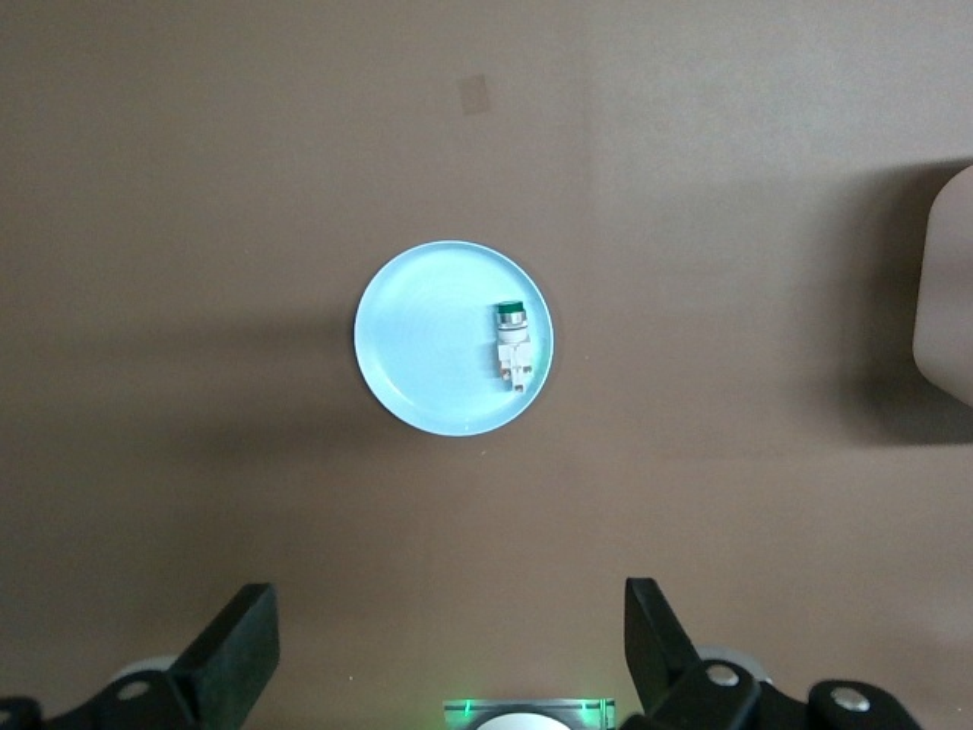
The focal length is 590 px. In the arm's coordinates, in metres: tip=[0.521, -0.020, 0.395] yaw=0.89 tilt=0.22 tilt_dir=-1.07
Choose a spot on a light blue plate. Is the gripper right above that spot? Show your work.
Light blue plate: pixel (427, 320)
Going straight down, the gripper lands at: (514, 320)
Gap right in the picture ≈ -0.081 m
Gap up in the picture ≈ -0.004 m
Picture right, in the arm's axes = (cos(yaw), sin(yaw)) = (cos(0.89), sin(0.89)) = (0.629, 0.777)
Picture up, in the arm's axes = (-sin(yaw), cos(yaw)) = (-0.777, 0.629)
Move = gap right × picture right + gap up × picture up = -0.081 × (0.629, 0.777) + (-0.004) × (-0.777, 0.629) = (-0.048, -0.065) m
Target = tip + move = (0.521, -0.020) + (-0.048, -0.065) = (0.473, -0.085) m
Distance to move = √((-0.048)² + (-0.065)²) = 0.081 m
Lined up (within 0.02 m)? 0.081 ≥ 0.02, so no
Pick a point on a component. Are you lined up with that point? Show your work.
Component: pixel (514, 350)
Going straight down, the gripper lands at: (514, 320)
Gap right in the picture ≈ 0.001 m
Gap up in the picture ≈ -0.025 m
Picture right, in the arm's axes = (cos(yaw), sin(yaw)) = (cos(0.89), sin(0.89)) = (0.629, 0.777)
Picture up, in the arm's axes = (-sin(yaw), cos(yaw)) = (-0.777, 0.629)
Move = gap right × picture right + gap up × picture up = 0.001 × (0.629, 0.777) + (-0.025) × (-0.777, 0.629) = (0.020, -0.015) m
Target = tip + move = (0.521, -0.020) + (0.020, -0.015) = (0.541, -0.035) m
Distance to move = √(0.020² + (-0.015)²) = 0.025 m
Lined up (within 0.02 m)? 0.025 ≥ 0.02, so no
